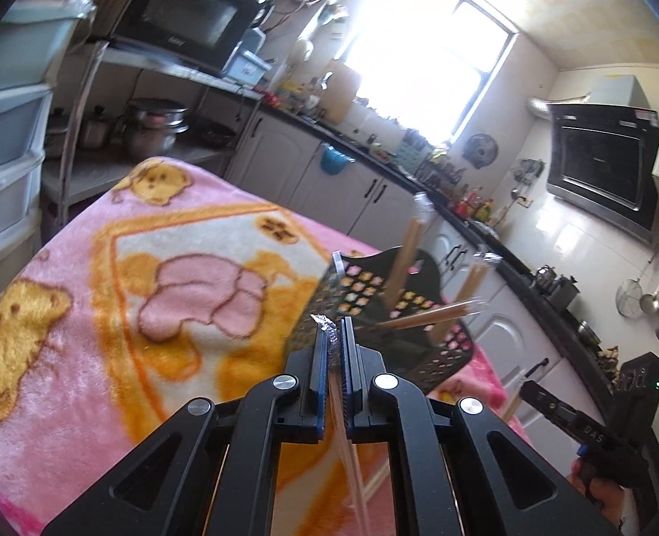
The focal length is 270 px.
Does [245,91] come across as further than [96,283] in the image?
Yes

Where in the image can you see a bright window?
(418,58)

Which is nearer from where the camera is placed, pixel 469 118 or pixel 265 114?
pixel 265 114

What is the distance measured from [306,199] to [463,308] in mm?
1481

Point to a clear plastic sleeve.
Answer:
(331, 331)

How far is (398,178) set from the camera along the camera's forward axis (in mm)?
1493

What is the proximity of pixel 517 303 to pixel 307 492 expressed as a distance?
33.93 inches

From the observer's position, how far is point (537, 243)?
4.355 ft

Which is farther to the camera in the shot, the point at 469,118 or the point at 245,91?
the point at 469,118

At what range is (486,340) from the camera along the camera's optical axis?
31.69 inches

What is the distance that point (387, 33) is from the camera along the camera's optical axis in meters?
1.570

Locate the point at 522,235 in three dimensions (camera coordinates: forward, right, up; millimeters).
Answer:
(1485, 1286, 213)

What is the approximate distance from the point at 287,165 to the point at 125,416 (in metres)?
1.528

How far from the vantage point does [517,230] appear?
153.9cm

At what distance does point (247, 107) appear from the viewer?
51.30 inches

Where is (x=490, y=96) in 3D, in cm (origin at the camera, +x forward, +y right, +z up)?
(163.4, 133.0, 140.6)

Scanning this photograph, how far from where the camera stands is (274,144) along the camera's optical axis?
1439 millimetres

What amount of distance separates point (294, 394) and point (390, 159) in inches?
75.07

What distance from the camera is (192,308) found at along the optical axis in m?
0.262
